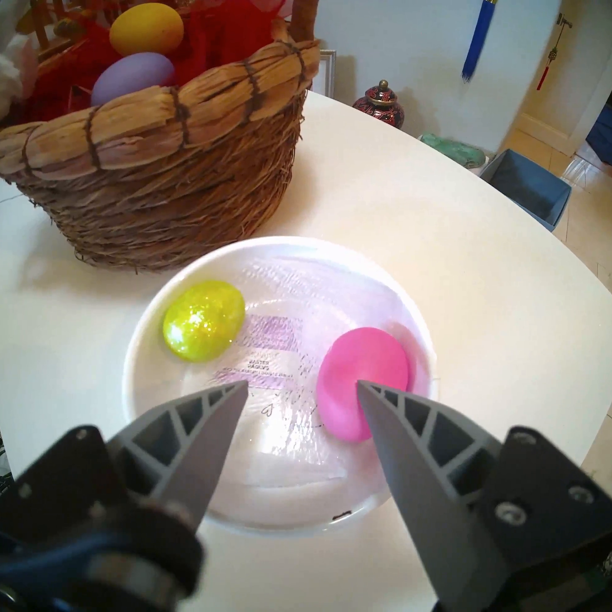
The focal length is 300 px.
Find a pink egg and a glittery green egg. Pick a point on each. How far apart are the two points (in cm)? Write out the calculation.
Pink egg: at (366, 363), depth ≈ 13.0 cm
Glittery green egg: at (204, 327), depth ≈ 13.7 cm
Gap across the image ≈ 7.5 cm
Depth gap = 13.7 − 13.0 = 0.7 cm
Total distance = √(gap across the image² + depth gap²) = √(7.5² + 0.7²) = 7.5 cm
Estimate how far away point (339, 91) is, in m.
1.302
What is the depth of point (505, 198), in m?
0.273
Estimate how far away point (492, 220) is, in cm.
25.5
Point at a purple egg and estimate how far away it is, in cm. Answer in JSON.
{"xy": [132, 76], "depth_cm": 13.9}
